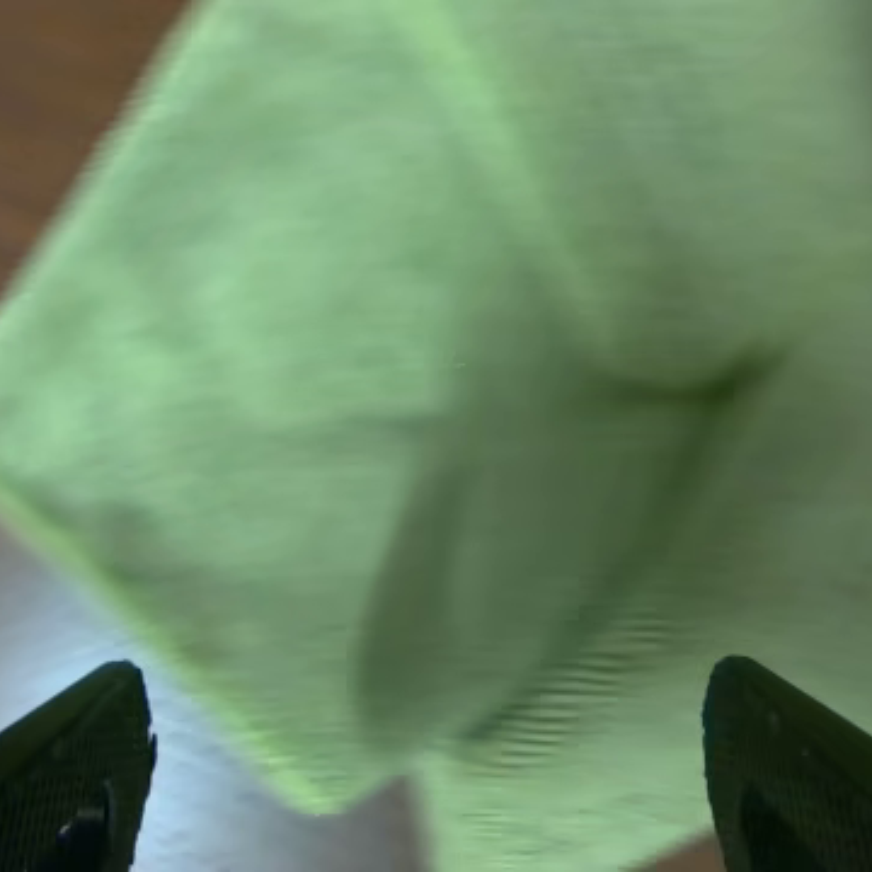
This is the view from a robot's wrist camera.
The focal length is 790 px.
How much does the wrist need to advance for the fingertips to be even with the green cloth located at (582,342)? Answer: Something like 88 millimeters.
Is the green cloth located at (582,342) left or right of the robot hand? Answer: Confirmed: right.
